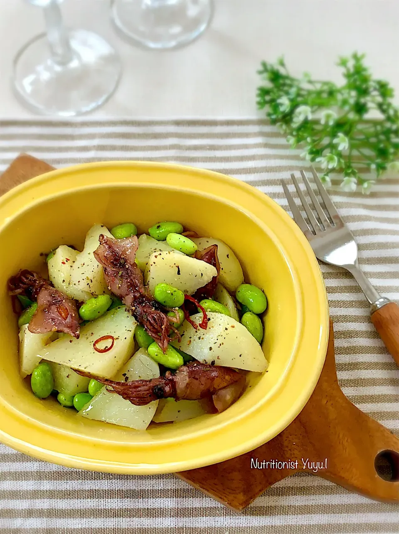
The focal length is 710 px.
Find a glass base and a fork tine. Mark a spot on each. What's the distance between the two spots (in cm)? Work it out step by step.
Glass base: at (67, 77), depth ≈ 44.7 cm
Fork tine: at (306, 206), depth ≈ 36.7 cm
Offset in the image plane ≈ 16.4 cm
Depth offset = 44.7 - 36.7 = 8.0 cm
Distance = sqrt(offset in the image plane^2 + depth offset^2) = sqrt(16.4^2 + 8.0^2) = 18.2 cm
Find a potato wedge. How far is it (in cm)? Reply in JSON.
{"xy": [87, 344], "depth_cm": 29.8}
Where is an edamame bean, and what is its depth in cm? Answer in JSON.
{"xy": [42, 380], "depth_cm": 29.8}
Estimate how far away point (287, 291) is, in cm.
30.3
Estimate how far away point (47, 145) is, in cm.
40.6
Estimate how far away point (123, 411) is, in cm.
29.4
